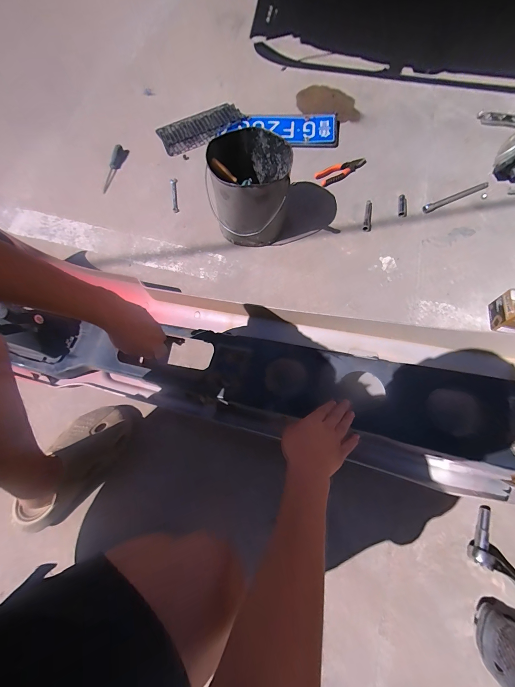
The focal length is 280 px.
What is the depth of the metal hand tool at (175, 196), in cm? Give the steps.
Edge pixels: (173, 178), (175, 213)
Actual span across the view ≈ 12.2 cm
Span in pixels = sqrt((175 - 173)^2 + (213 - 178)^2) = 35 px
Depth = focal length * actual span / span in pixels = 280 * 12.2 / 35 = 97.6 cm
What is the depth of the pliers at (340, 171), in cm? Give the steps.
Edge pixels: (315, 180), (366, 159)
Actual span across the view ≈ 18.9 cm
Span in pixels = sqrt((366 - 315)^2 + (180 - 159)^2) = 55 px
Depth = focal length * actual span / span in pixels = 280 * 18.9 / 55 = 96.2 cm
